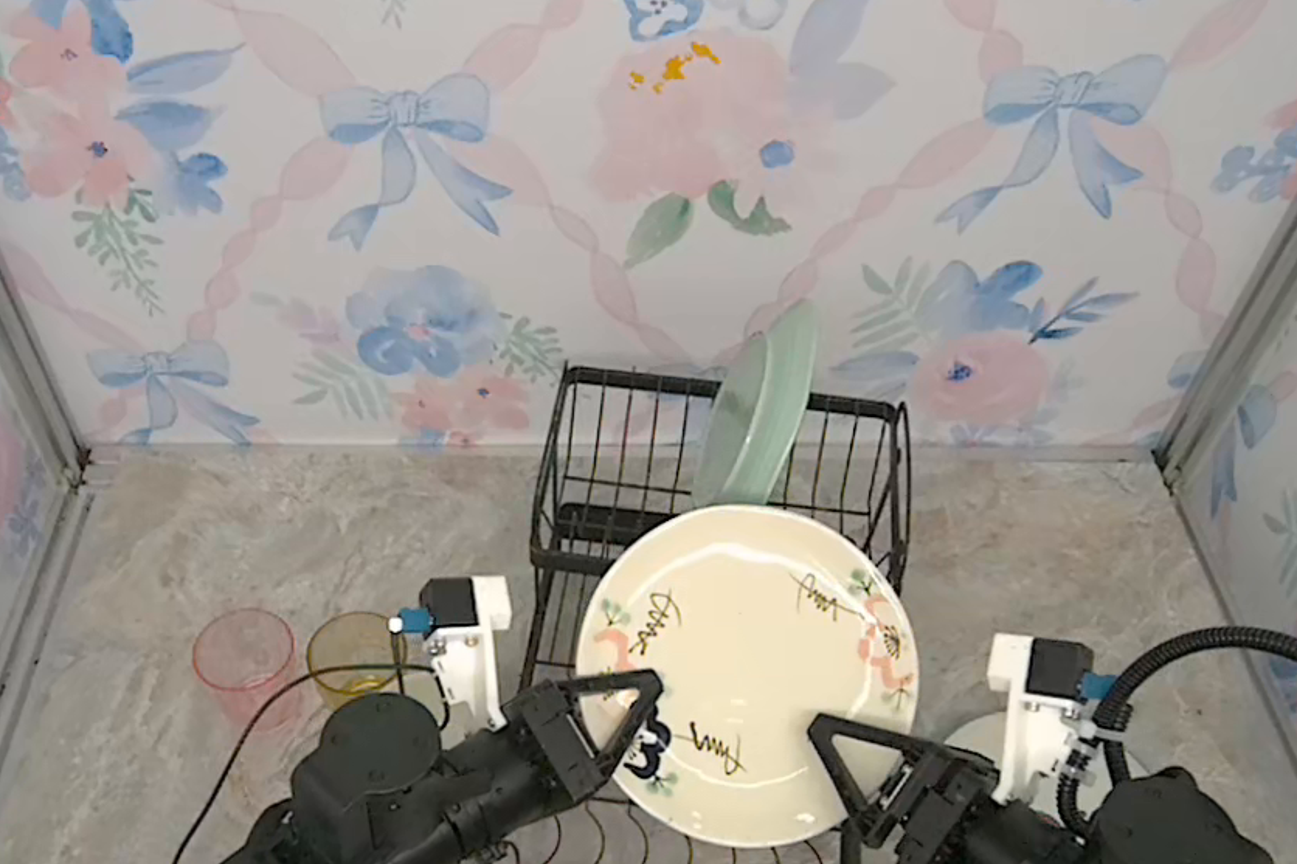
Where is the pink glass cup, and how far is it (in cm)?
(228, 647), 96.6 cm
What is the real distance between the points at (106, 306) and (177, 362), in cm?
8.8
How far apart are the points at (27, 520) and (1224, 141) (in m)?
1.184
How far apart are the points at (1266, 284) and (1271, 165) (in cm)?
11.5
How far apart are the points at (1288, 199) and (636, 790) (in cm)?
85.0
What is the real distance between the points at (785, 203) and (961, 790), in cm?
63.8
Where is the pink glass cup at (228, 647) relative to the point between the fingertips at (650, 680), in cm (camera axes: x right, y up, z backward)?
-32.9, 0.2, -27.5
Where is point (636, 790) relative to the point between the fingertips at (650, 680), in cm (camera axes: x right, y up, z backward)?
-1.0, -6.0, 3.1
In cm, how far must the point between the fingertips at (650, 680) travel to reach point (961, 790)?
18.7
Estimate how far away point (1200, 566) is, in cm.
118.8
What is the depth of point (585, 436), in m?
0.938
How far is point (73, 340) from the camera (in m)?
1.150
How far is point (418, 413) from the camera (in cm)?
123.2
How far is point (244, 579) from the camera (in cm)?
112.6
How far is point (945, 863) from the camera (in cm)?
61.1
